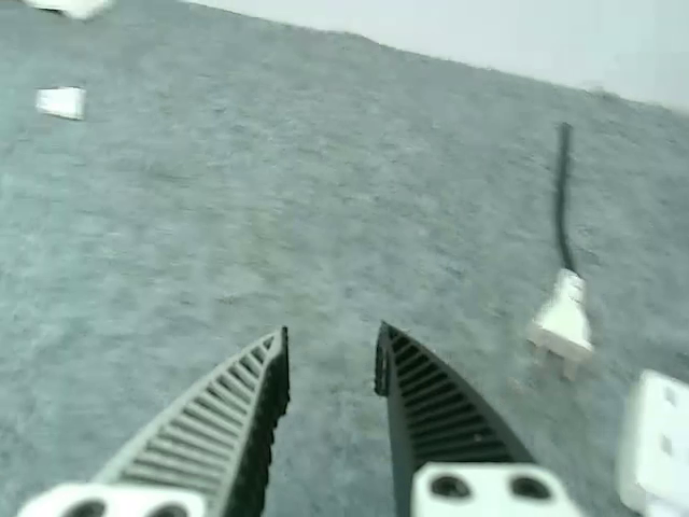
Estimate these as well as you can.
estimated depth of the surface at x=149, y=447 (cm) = 8
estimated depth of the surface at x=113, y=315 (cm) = 16
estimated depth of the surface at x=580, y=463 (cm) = 16
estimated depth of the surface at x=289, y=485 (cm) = 14
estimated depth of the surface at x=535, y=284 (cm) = 19
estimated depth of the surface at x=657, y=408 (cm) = 16
